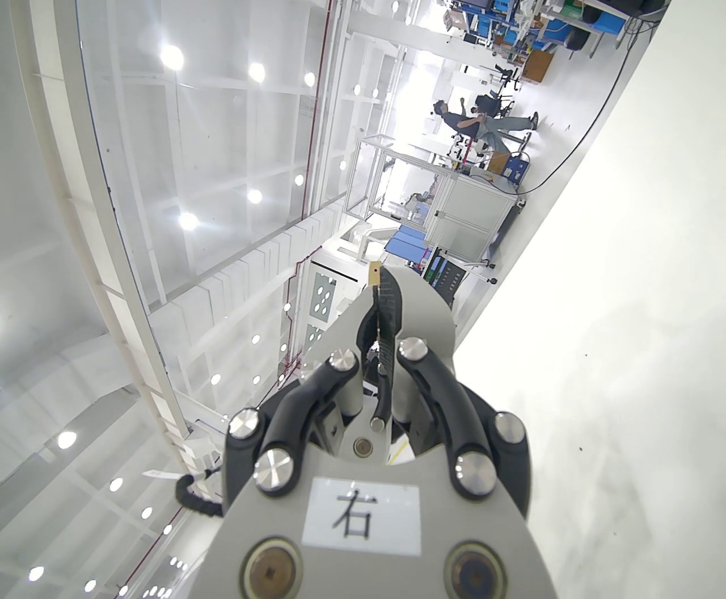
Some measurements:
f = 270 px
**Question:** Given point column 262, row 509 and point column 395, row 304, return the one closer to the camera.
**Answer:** Point column 262, row 509 is nearer.

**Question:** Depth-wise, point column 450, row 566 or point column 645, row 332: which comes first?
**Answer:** Point column 450, row 566 is closer to the camera.

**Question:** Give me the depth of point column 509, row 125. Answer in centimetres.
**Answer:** The camera is 377 cm from point column 509, row 125.

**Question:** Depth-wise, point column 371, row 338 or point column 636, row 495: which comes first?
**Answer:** That would be point column 371, row 338.

